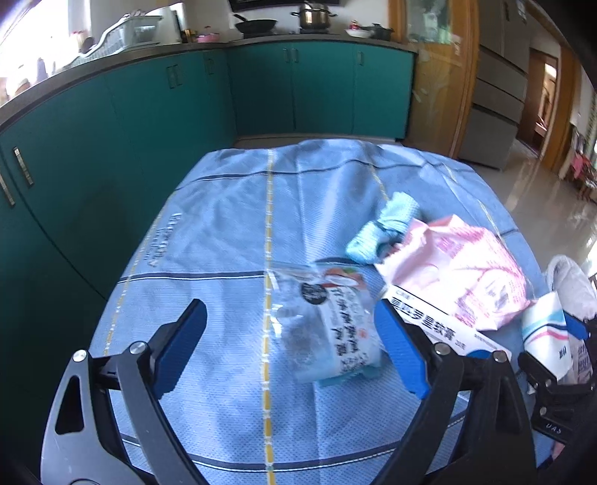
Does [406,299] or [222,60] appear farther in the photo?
[222,60]

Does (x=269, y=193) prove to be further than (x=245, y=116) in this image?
No

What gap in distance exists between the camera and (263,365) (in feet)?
0.476

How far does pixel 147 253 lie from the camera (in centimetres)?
22.9

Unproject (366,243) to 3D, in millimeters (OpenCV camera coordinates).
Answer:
(65, 3, 186)

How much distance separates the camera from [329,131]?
151.7cm

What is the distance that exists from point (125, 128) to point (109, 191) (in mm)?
198

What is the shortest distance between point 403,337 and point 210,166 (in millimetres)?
344

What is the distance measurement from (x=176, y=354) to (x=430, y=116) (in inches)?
61.74

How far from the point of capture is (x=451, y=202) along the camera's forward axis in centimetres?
26.1

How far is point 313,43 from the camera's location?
1048 millimetres

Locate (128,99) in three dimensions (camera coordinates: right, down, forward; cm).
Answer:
(-48.5, -42.5, 46.7)

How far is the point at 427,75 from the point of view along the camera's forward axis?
958mm

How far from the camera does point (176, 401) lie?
12.3 cm

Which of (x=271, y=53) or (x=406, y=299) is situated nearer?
(x=406, y=299)

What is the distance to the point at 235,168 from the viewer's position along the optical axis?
323 millimetres

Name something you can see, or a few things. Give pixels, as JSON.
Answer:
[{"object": "clear snack wrapper", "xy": [328, 321]}, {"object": "steel pot", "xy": [313, 15]}, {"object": "pan", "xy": [255, 24]}]

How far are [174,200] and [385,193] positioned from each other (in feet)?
0.949
